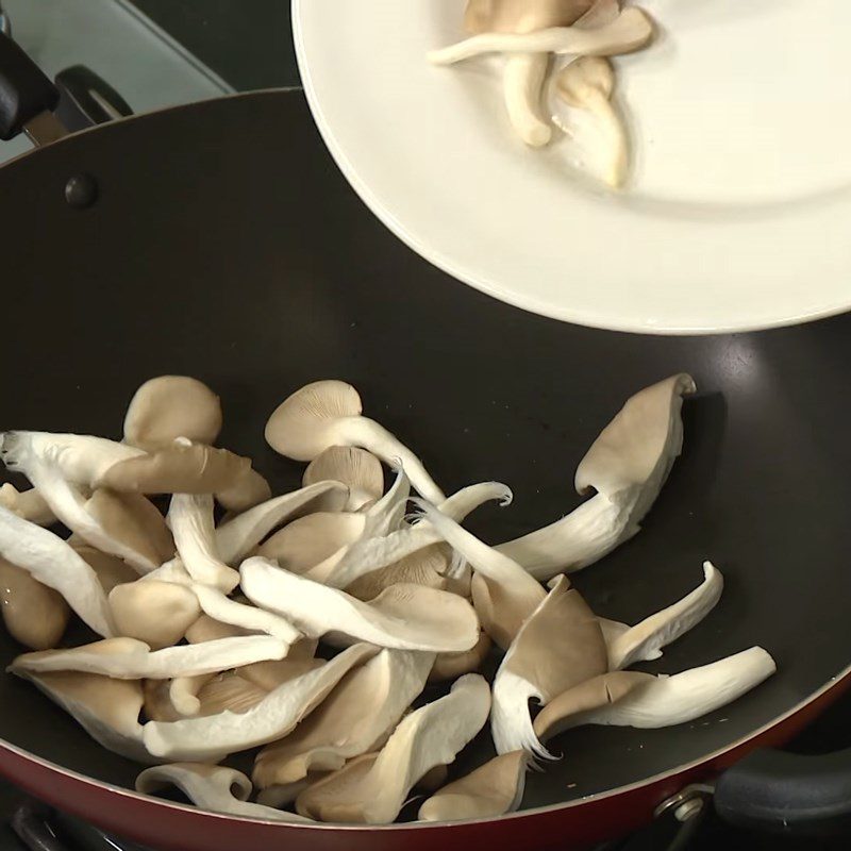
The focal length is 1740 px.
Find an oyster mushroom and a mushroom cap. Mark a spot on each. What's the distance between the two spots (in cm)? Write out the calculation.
Oyster mushroom: at (153, 661), depth ≈ 56.0 cm
Mushroom cap: at (177, 471), depth ≈ 57.9 cm
Gap across the image ≈ 6.1 cm
Depth gap = 57.9 - 56.0 = 1.9 cm
Total distance = √(gap across the image² + depth gap²) = √(6.1² + 1.9²) = 6.4 cm
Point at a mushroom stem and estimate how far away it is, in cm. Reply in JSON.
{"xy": [556, 40], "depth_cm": 48.7}
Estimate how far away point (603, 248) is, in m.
0.46
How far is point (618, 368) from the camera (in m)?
0.67
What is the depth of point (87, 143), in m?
0.68
